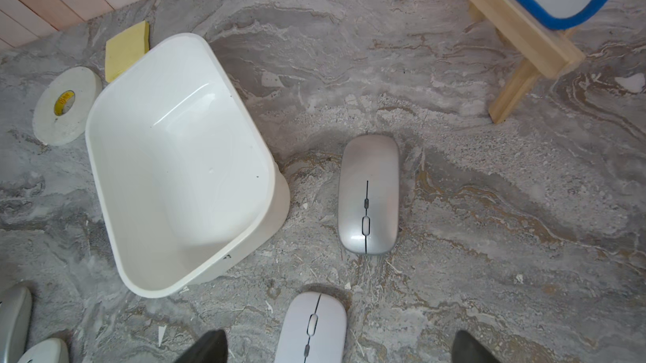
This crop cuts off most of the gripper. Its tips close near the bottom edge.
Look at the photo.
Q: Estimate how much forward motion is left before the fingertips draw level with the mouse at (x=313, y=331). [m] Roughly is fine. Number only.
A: 0.09
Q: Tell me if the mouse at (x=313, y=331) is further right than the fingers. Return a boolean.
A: False
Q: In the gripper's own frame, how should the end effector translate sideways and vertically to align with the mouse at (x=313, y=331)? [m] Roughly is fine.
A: left 0.02 / down 0.12
